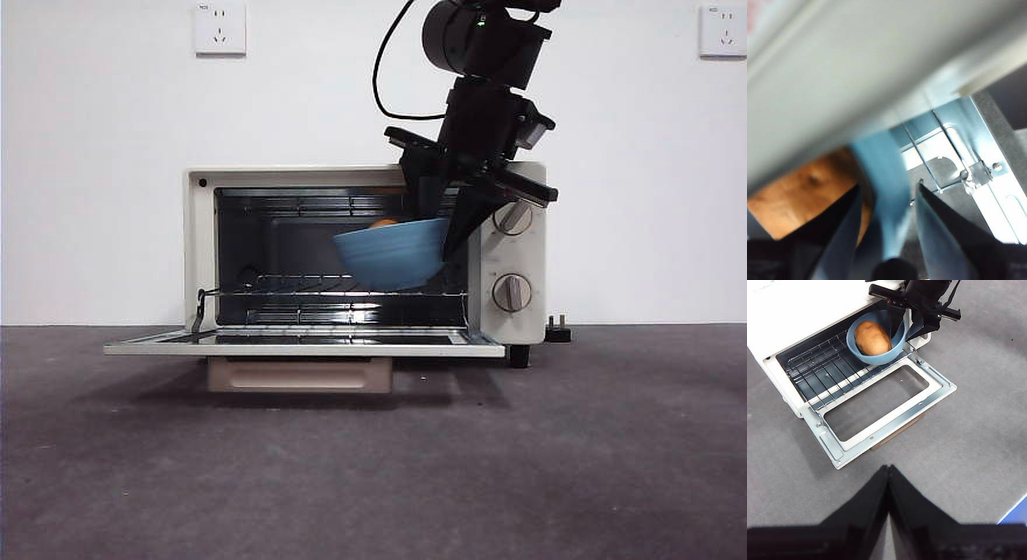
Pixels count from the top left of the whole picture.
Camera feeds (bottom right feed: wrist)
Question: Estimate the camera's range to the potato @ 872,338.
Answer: 522mm

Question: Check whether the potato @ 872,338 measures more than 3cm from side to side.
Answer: Yes

